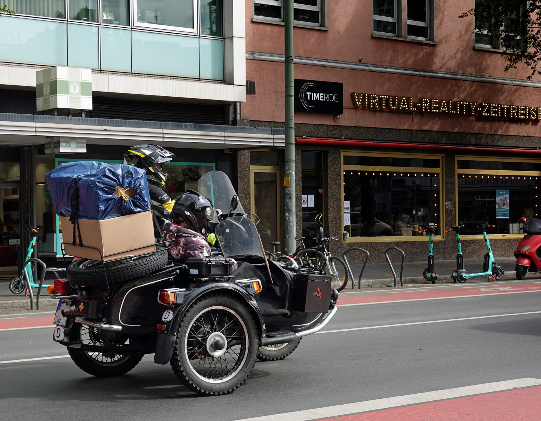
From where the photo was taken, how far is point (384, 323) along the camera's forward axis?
973cm

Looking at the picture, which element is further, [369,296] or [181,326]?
[369,296]

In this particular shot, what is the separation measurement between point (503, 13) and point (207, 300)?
1819 centimetres

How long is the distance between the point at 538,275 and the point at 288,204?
7.51 meters

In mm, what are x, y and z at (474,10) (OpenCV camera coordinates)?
(6517, -6405, 22219)

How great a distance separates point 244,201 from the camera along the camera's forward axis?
61.2ft

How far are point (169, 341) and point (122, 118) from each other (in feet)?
40.7

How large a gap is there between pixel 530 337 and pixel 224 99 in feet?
37.8

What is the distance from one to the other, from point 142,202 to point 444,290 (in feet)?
33.6

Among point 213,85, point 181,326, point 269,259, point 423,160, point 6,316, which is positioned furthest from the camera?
point 423,160

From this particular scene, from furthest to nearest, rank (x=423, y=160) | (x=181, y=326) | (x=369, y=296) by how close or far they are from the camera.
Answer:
(x=423, y=160), (x=369, y=296), (x=181, y=326)

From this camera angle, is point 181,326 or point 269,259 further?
point 269,259

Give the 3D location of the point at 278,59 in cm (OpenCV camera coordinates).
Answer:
(21, -417, 1911)

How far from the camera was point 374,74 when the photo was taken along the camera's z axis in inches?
813

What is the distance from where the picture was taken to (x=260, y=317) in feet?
19.1

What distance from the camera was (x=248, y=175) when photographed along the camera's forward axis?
18.8 metres

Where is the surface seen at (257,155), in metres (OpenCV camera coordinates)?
(-0.36, -1.52, 19.17)

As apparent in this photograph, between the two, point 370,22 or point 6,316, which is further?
point 370,22

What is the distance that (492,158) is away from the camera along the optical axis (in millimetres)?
23281

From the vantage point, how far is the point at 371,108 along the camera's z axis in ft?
67.2

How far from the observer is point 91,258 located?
544cm

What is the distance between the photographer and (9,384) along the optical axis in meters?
6.19

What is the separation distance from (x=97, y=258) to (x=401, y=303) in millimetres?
7730
